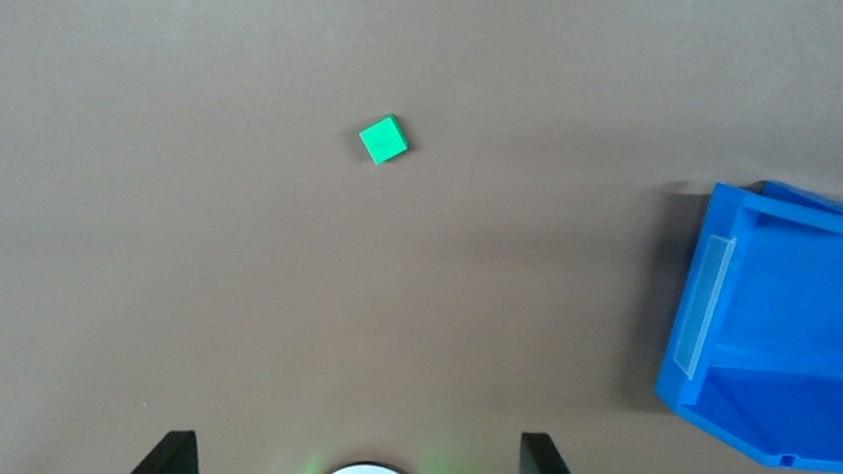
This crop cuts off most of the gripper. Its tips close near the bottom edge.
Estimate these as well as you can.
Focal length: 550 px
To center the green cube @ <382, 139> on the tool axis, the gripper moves 0.2 centimetres to the left and 14.7 centimetres up.
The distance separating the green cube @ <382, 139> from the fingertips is 40.9 centimetres.
